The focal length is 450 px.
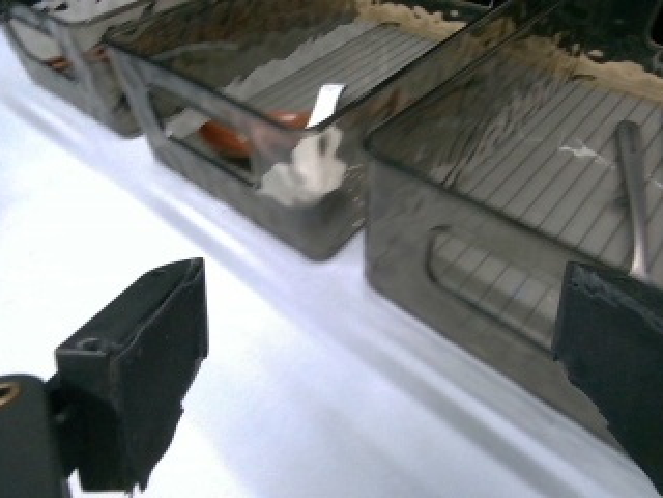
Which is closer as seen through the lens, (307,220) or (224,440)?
(224,440)

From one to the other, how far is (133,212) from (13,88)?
217mm

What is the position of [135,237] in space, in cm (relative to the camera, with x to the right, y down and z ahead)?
(-10.6, -0.6, 24.4)

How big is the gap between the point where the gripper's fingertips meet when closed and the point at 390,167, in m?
0.052

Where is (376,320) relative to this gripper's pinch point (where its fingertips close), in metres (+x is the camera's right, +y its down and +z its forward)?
(0.010, 0.023, 0.087)

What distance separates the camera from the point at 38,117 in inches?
13.26

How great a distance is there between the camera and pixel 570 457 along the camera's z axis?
0.514ft

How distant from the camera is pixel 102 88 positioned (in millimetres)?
282

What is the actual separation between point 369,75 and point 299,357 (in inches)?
9.39

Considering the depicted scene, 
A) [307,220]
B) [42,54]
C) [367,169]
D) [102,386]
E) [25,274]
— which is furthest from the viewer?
[42,54]

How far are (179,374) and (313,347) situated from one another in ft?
0.378

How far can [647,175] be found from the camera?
25.2 cm

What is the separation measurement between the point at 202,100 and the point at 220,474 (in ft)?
0.500

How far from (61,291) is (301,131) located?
0.488 ft

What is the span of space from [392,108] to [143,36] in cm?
17.6

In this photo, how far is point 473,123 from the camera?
0.742 ft

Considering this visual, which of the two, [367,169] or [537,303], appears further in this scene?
[537,303]

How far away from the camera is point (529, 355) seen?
0.159m

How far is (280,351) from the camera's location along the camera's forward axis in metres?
0.192

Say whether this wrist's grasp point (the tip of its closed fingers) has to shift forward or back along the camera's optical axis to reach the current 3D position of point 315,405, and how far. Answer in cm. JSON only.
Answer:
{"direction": "forward", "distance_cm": 6.3}

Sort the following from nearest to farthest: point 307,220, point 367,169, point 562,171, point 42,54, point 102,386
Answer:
1. point 102,386
2. point 367,169
3. point 307,220
4. point 562,171
5. point 42,54

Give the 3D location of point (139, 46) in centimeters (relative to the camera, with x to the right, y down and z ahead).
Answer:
(-11.9, -12.5, 27.8)

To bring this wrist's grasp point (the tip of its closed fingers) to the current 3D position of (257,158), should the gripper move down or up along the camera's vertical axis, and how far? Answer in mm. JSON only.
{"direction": "up", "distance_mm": 48}

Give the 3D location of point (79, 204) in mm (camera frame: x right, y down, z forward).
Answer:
(-149, -26, 265)

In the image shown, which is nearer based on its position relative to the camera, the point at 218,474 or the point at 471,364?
the point at 218,474

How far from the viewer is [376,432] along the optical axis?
0.547ft

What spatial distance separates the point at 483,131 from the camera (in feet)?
0.794
